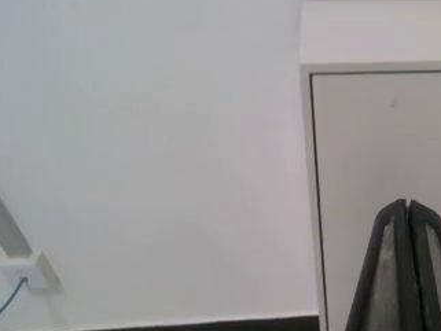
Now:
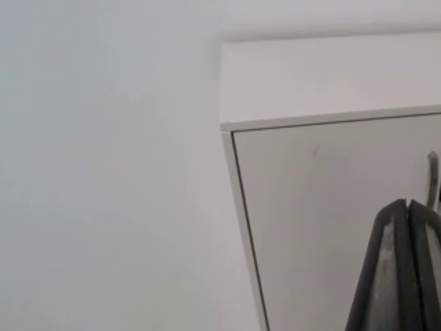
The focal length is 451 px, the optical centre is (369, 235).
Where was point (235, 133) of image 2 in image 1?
[314, 76]
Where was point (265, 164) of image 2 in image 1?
[342, 112]
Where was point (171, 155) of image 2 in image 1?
[243, 117]
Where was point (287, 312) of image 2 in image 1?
[347, 279]
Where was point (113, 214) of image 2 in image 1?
[183, 173]
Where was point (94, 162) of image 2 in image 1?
[170, 119]
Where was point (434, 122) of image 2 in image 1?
out of view
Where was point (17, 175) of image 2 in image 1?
[99, 126]
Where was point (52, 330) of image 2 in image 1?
[119, 284]
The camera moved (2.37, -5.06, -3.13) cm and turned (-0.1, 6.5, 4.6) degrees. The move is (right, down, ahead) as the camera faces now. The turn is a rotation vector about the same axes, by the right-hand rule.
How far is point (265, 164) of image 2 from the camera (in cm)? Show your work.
Same point in image 1: (342, 112)
Lens distortion: small
Corrected for the turn = (342, 112) rotated by (0.1, -6.5, -4.6) degrees = (280, 114)
Shift in y = 114 - 164 = -50 px
Pixels from centre = 114 - 235 = -121 px
Depth = (focal length * move down - pixels from centre * move ahead) / shift = (451 * (-5.06) - (-121) * (-3.13)) / (-50) = (-2282.06 - 378.73) / (-50) = -2660.79 / (-50) = 53.2 cm
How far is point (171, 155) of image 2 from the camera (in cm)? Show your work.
Same point in image 1: (243, 117)
Lens distortion: small
Corrected for the turn = (243, 117) rotated by (0.1, -6.5, -4.6) degrees = (176, 124)
Shift in y = 124 - 155 = -31 px
Pixels from centre = 124 - 235 = -111 px
Depth = (focal length * move down - pixels from centre * move ahead) / shift = (451 * (-5.06) - (-111) * (-3.13)) / (-31) = (-2282.06 - 347.43) / (-31) = -2629.49 / (-31) = 84.8 cm
